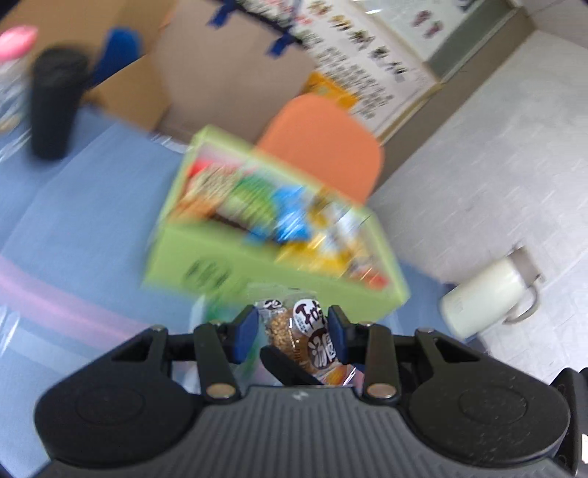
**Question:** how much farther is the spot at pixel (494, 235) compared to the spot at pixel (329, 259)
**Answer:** Approximately 35.3cm.

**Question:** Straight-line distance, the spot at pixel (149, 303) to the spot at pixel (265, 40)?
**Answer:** Approximately 67.4cm.

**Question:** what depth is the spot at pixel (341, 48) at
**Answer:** Approximately 76.7cm.

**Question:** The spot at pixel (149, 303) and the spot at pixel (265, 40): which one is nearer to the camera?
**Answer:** The spot at pixel (149, 303).

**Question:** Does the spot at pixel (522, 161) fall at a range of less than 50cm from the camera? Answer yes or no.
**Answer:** No.

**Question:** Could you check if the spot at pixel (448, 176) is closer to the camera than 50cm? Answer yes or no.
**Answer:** No.

